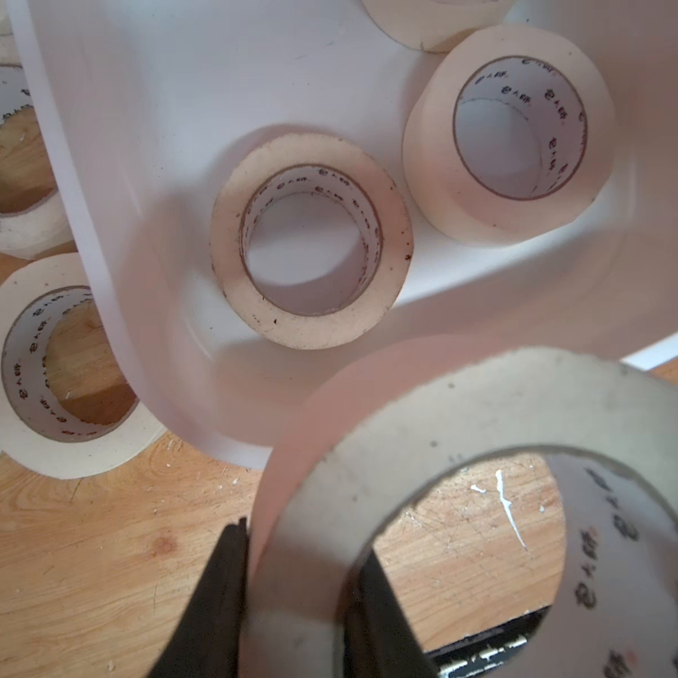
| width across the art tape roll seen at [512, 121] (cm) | 11.5 |
